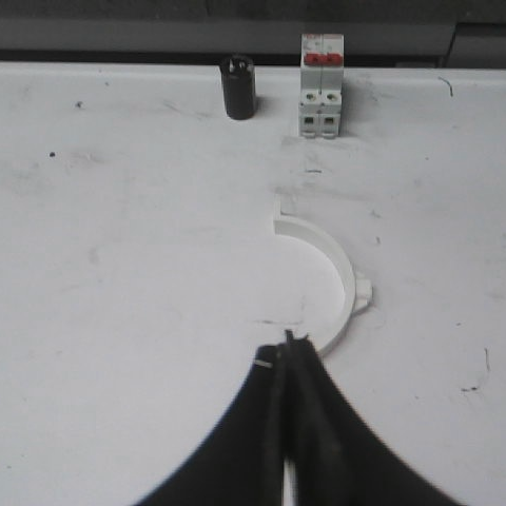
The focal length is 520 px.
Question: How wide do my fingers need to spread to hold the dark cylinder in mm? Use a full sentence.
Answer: For the dark cylinder, the width is 28 mm.

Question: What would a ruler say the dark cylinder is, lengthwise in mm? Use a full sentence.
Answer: Measured end to end, the dark cylinder is approximately 57 mm.

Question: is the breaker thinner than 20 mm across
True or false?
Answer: False

